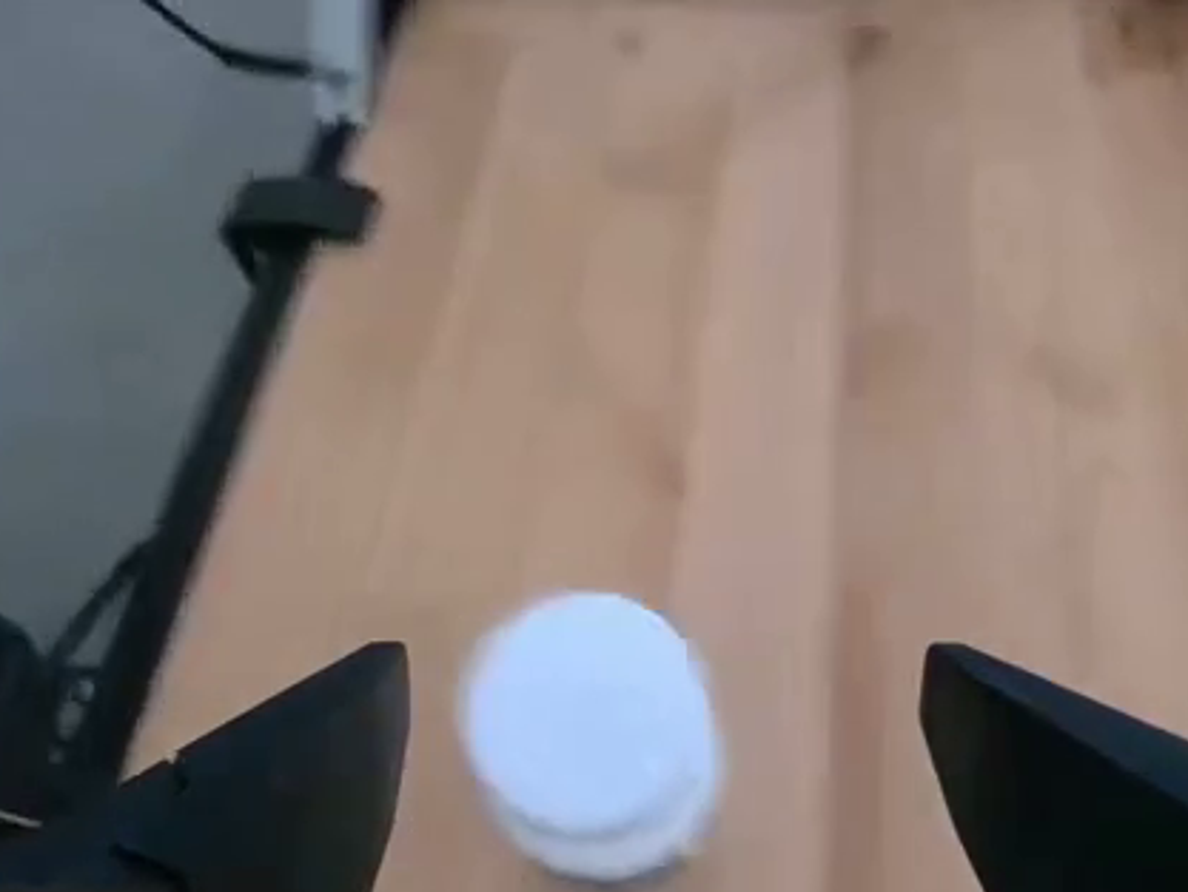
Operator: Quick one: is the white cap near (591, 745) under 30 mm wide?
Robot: Nope
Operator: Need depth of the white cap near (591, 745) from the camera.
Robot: Depth: 161 mm.
